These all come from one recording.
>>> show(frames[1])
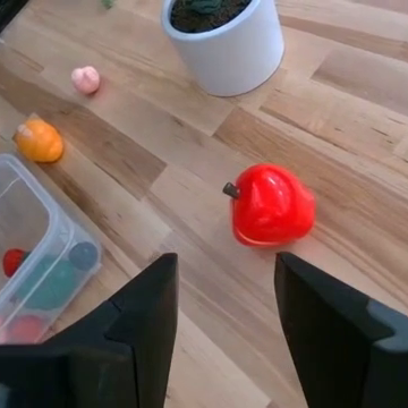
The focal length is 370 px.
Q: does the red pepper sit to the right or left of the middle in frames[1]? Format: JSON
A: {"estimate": "right"}
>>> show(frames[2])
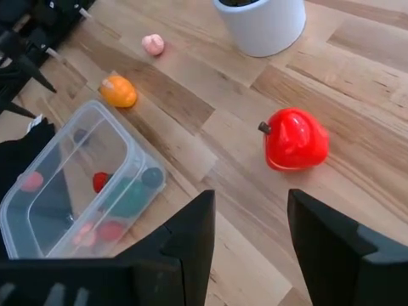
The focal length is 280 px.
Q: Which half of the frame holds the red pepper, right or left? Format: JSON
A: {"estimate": "right"}
